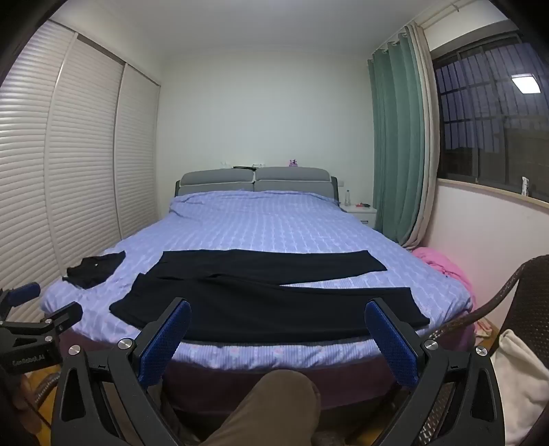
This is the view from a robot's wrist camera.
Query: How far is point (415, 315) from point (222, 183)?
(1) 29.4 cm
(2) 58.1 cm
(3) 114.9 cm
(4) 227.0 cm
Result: (4)
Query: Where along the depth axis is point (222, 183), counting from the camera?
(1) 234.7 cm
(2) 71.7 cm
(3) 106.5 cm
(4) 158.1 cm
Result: (1)
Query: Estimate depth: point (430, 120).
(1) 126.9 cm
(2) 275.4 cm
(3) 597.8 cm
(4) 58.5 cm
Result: (1)
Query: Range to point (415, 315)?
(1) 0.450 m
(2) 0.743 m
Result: (1)
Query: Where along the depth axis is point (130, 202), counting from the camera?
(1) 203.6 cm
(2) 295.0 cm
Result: (1)
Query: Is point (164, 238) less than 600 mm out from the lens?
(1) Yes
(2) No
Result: (2)
